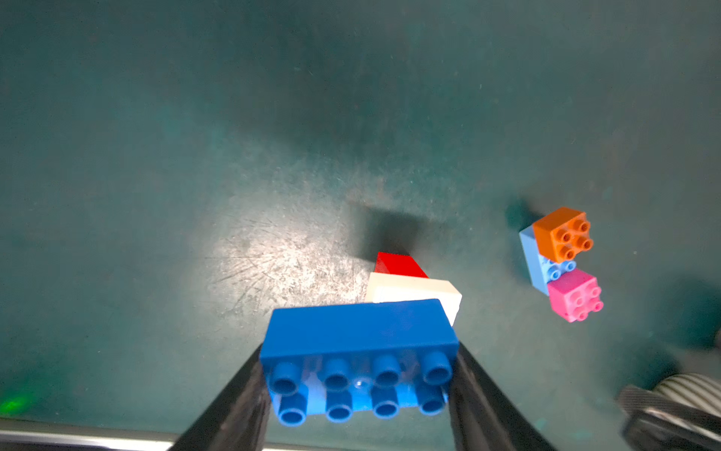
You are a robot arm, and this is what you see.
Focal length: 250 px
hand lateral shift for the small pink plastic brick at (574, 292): Right by 7.1 inches
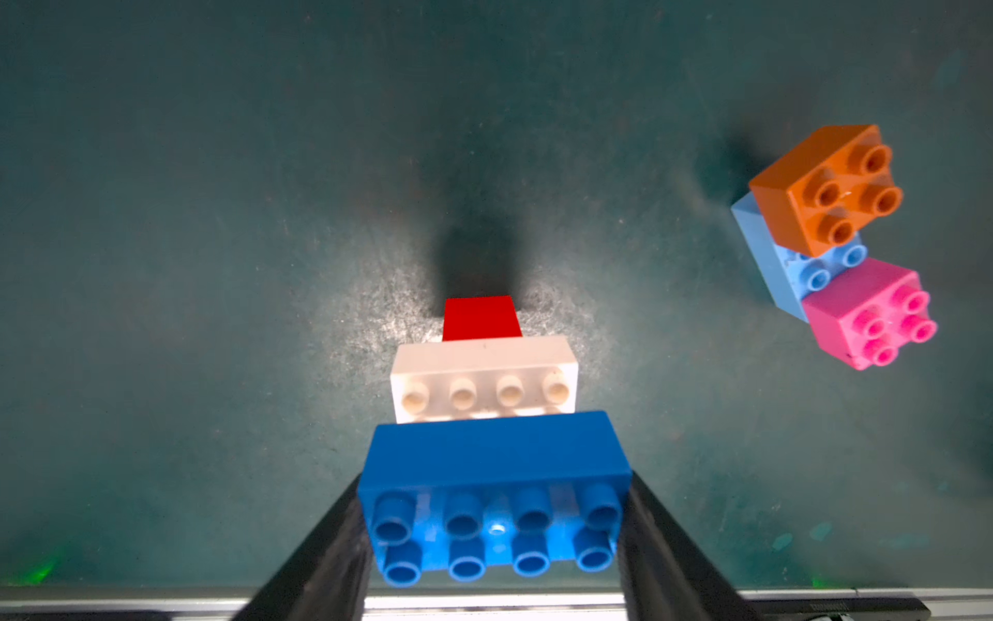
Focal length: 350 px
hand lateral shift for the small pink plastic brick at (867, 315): Right by 5.8 inches
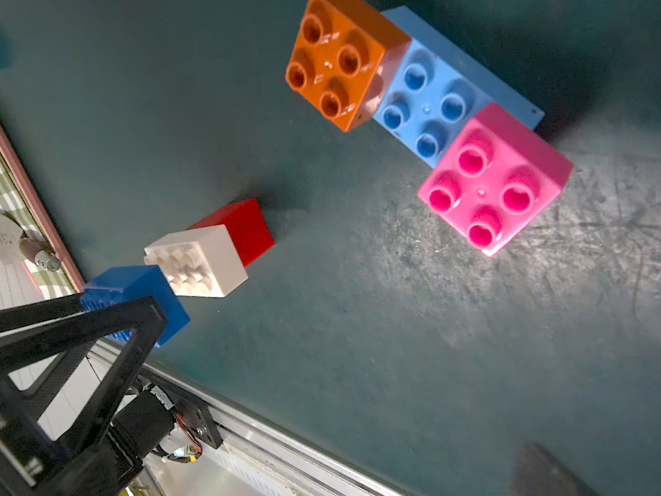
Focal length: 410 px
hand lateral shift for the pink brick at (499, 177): Right by 2.3 inches
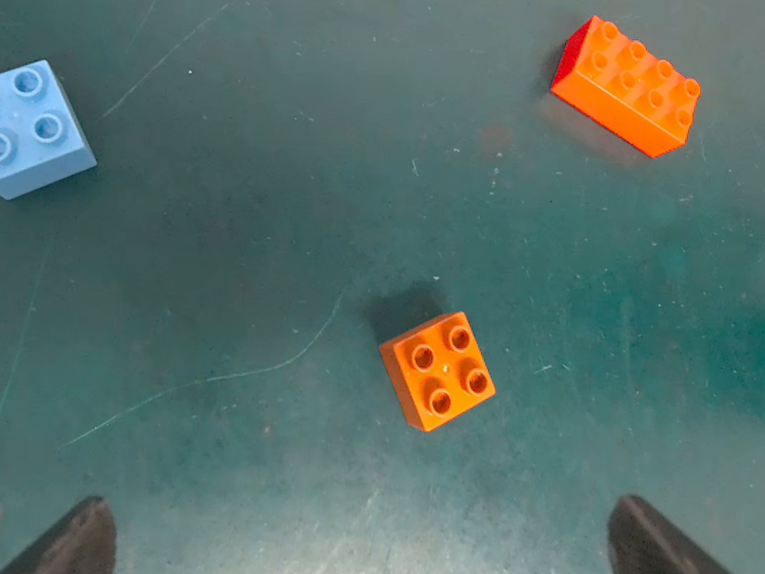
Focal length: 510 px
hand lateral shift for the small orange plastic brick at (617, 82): Right by 4.5 inches
